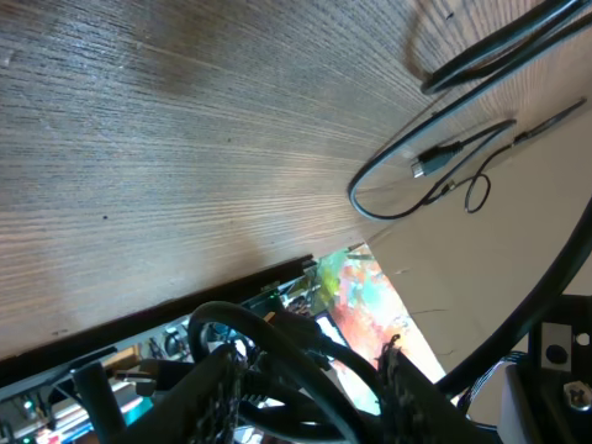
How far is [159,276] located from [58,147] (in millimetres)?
202

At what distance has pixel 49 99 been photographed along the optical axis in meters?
0.093

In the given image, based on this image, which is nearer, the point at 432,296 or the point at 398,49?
the point at 398,49

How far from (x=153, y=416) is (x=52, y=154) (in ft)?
0.270

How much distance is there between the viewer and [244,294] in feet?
1.723

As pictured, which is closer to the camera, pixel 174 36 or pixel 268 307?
pixel 174 36

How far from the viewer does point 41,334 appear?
284 millimetres

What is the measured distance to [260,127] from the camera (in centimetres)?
15.6

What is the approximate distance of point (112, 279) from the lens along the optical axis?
0.247m

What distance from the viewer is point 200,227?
0.771 ft

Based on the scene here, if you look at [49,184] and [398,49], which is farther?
[398,49]

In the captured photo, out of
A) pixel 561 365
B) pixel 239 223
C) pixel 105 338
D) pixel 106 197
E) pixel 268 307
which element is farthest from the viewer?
pixel 268 307

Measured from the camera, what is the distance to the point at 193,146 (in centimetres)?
14.4

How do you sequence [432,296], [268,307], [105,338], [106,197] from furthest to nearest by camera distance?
[432,296], [268,307], [105,338], [106,197]

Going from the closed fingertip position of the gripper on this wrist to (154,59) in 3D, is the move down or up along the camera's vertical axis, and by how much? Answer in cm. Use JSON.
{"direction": "up", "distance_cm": 7.3}

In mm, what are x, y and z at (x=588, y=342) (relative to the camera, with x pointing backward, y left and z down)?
(-118, -91, 37)

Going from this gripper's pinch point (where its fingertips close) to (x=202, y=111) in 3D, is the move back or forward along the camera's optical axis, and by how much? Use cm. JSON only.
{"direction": "forward", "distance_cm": 3.2}

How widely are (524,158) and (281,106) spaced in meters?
0.859

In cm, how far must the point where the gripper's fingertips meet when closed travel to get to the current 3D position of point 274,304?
48.5

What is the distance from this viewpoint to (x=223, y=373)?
79mm

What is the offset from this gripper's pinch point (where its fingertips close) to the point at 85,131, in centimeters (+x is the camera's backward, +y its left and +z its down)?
(-1.4, 6.0, -5.8)

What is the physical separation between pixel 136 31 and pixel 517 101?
354mm

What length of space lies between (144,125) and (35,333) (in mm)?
230

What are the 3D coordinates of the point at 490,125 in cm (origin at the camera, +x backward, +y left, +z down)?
(-38.4, -19.2, -9.5)

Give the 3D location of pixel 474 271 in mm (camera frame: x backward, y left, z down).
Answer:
(-916, -418, 117)

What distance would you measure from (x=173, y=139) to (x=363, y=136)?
4.92 inches

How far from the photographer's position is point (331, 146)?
217 millimetres
